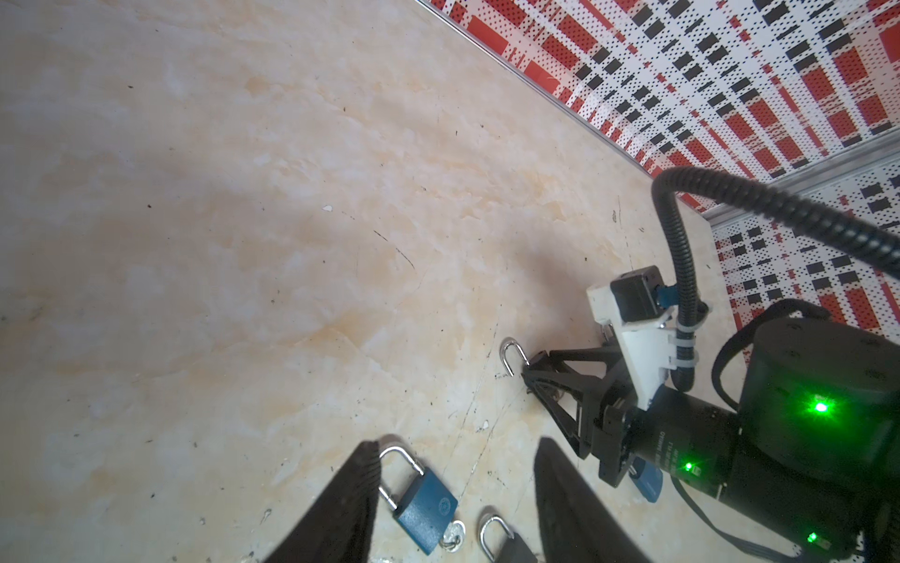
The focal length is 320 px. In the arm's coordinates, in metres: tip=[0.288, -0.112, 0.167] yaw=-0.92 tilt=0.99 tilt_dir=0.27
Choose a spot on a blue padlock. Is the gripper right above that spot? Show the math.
Blue padlock: at (423, 510)
Where the gripper would land: (338, 445)
Error right in the picture: about 0.061 m
Error up in the picture: about -0.039 m
Picture right, in the arm's axes = (cos(yaw), sin(yaw)) = (cos(-0.92), sin(-0.92)) = (0.606, -0.796)
Picture up, in the arm's axes = (-sin(yaw), cos(yaw)) = (0.796, 0.606)
Move = error right * picture right + error up * picture up = 0.061 * (0.606, -0.796) + (-0.039) * (0.796, 0.606) = (0.006, -0.072) m
Goal = tip + move = (0.288, -0.112) + (0.006, -0.072) = (0.294, -0.184) m
Length of the move = sqrt(0.006^2 + (-0.072)^2) = 0.072 m
Lined up (within 0.02 m)? 0.072 >= 0.02, so no
